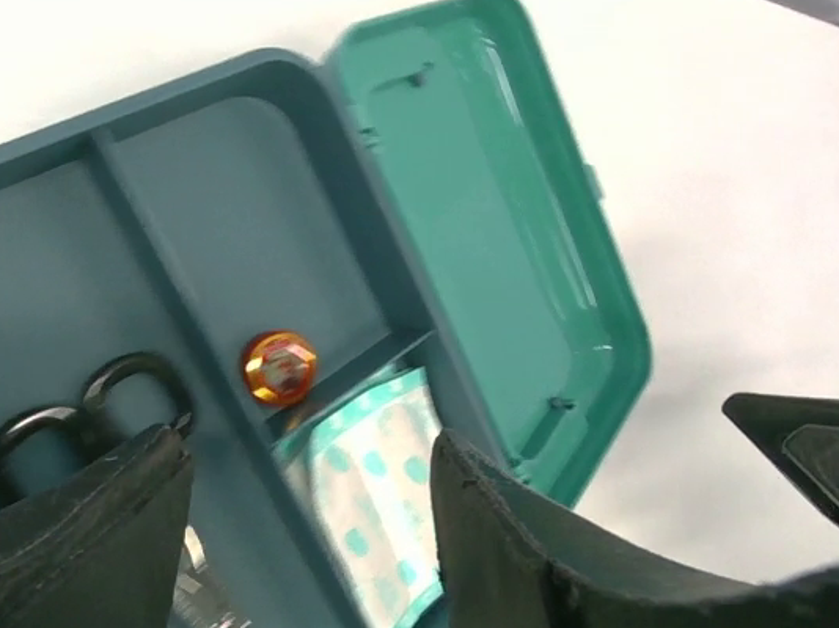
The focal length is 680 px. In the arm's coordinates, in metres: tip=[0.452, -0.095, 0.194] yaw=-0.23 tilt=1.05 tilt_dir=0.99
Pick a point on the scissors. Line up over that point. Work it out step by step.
Scissors: pixel (85, 424)
Going straight down, the gripper lands at: (116, 420)
Gap right in the image ≈ -0.033 m
Gap up in the image ≈ 0.001 m
Image right, in the arm's axes = (cos(yaw), sin(yaw)) = (cos(-0.23), sin(-0.23)) = (0.974, -0.228)
Image up, in the arm's axes = (-sin(yaw), cos(yaw)) = (0.228, 0.974)
Move = gap right × image right + gap up × image up = -0.033 × (0.974, -0.228) + 0.001 × (0.228, 0.974) = (-0.032, 0.008) m
Goal = tip + move = (0.452, -0.095) + (-0.032, 0.008) = (0.420, -0.087) m
Distance to move = √((-0.032)² + 0.008²) = 0.033 m
Lined up before moving (within 0.02 m)? 0.033 ≥ 0.02, so no
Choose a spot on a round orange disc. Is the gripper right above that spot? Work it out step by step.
Round orange disc: pixel (278, 361)
Going straight down, the gripper lands at: (116, 420)
Gap right in the image ≈ 0.029 m
Gap up in the image ≈ 0.022 m
Image right, in the arm's axes = (cos(yaw), sin(yaw)) = (cos(-0.23), sin(-0.23)) = (0.974, -0.228)
Image up, in the arm's axes = (-sin(yaw), cos(yaw)) = (0.228, 0.974)
Move = gap right × image right + gap up × image up = 0.029 × (0.974, -0.228) + 0.022 × (0.228, 0.974) = (0.033, 0.015) m
Goal = tip + move = (0.452, -0.095) + (0.033, 0.015) = (0.485, -0.080) m
Distance to move = √(0.033² + 0.015²) = 0.036 m
Lined up (within 0.02 m)? 0.036 ≥ 0.02, so no
